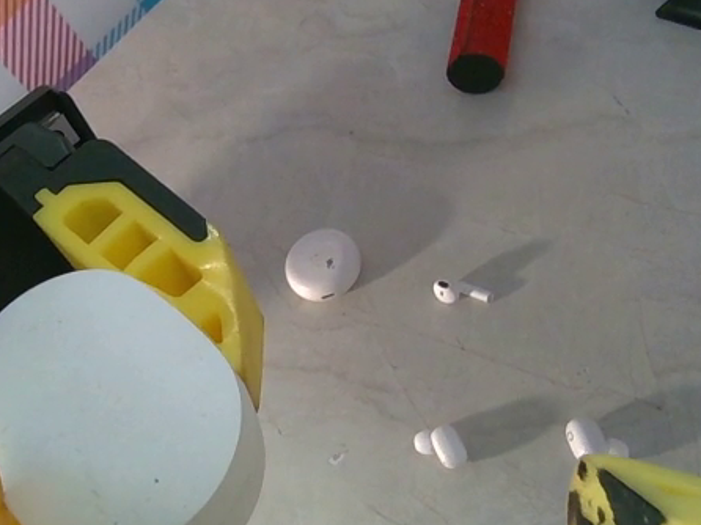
A grasp on the small round case requires a jaw opening of about 5 centimetres.
The z-distance from the camera to the desk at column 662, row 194 is 34 centimetres.
Measured in 3D, the distance from the small round case at column 321, row 264 to the desk is 20 centimetres.
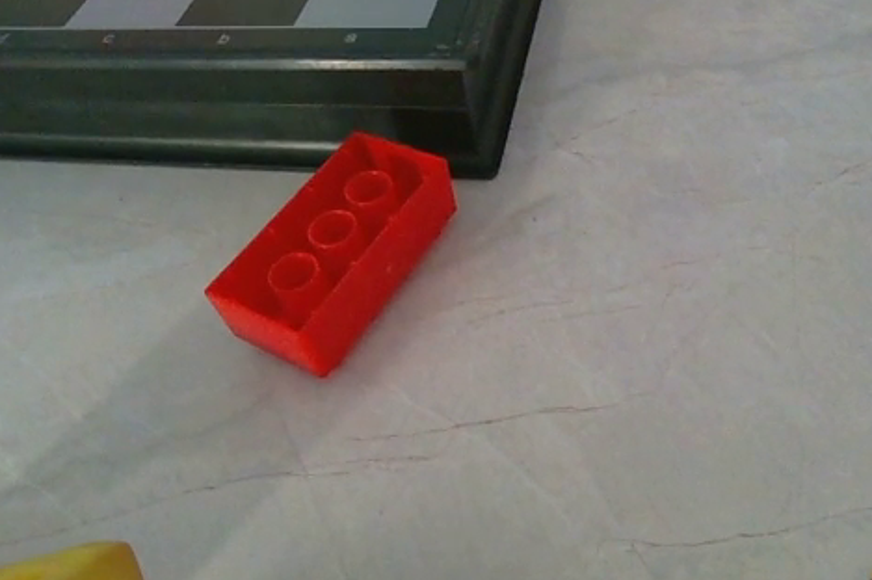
A grasp on the red studded block requires a jaw opening of about 4 centimetres.
The z-distance from the camera to the red studded block is 18 centimetres.
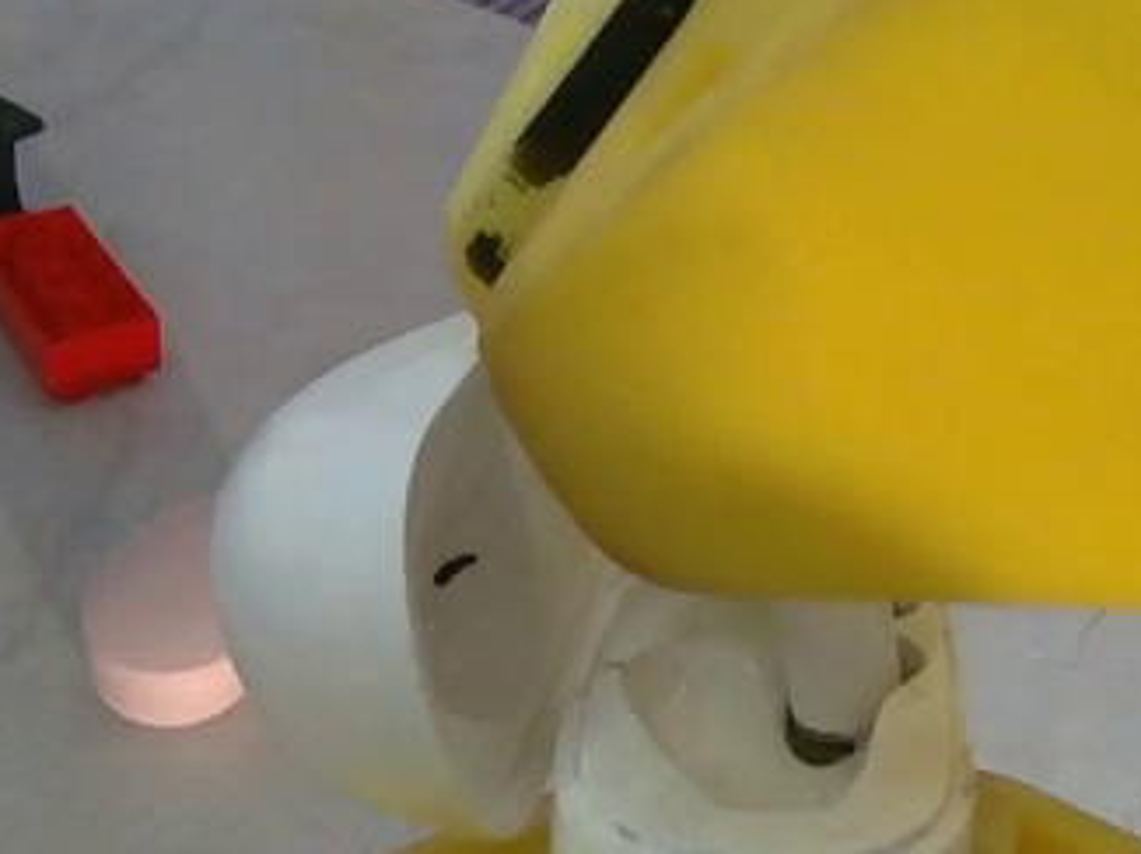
A grasp on the red brick requires a jaw opening of about 4 centimetres.
The z-distance from the camera to the red brick is 39 centimetres.
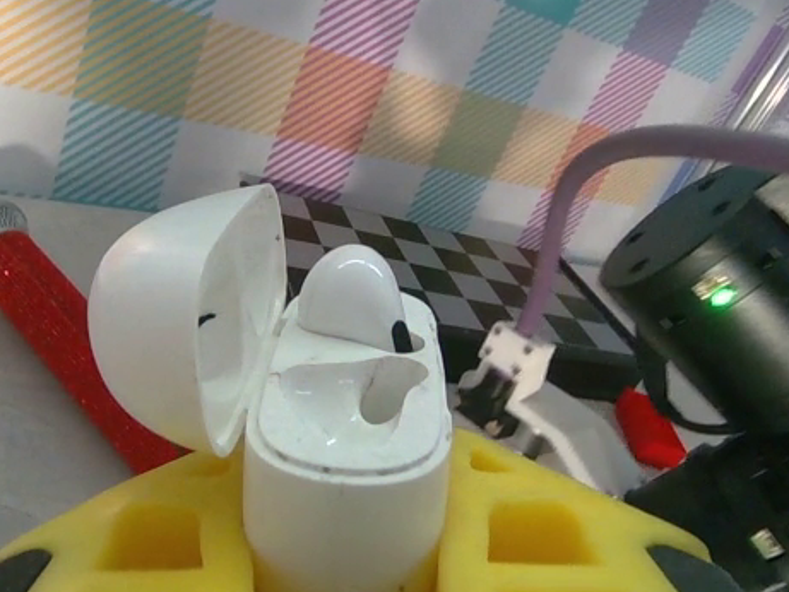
The z-distance from the camera to the seated earbud is 8 centimetres.
